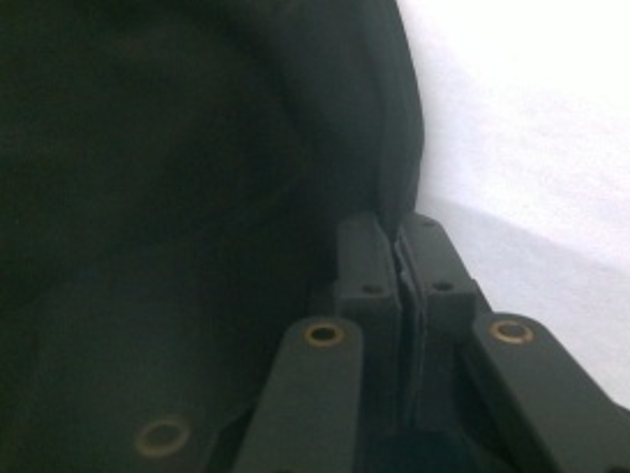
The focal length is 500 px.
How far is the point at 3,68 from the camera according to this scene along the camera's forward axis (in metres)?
0.18

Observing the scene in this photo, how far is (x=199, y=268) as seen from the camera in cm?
13.9

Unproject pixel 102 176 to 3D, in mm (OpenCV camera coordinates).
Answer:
(-65, -19, 158)

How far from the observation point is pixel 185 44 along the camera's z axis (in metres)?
0.16

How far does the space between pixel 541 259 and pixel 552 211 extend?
0.01 m

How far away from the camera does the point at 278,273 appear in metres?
0.13

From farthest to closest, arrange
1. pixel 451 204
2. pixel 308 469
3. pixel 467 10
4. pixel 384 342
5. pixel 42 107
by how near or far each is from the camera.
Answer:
pixel 42 107 > pixel 467 10 > pixel 451 204 > pixel 384 342 > pixel 308 469

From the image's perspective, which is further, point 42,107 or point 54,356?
point 42,107

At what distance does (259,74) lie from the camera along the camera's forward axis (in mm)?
148

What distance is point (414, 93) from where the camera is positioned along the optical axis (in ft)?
0.40

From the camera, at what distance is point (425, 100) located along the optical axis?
123 millimetres

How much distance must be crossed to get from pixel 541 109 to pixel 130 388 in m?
0.13

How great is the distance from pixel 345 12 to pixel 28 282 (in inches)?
4.78

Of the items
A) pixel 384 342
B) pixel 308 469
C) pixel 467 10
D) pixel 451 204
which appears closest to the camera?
pixel 308 469

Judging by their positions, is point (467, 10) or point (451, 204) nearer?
point (451, 204)

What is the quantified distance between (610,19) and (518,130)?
0.04 metres

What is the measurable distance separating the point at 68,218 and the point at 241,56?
72 millimetres

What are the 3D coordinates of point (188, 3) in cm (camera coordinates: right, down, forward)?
(-4.0, -7.5, 16.0)

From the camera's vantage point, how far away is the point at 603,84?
0.395 feet

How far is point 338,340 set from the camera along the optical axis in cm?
6.9

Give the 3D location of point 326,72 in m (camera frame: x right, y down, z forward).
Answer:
(0.003, -0.044, 0.134)

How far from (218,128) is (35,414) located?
94mm

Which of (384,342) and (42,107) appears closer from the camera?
(384,342)
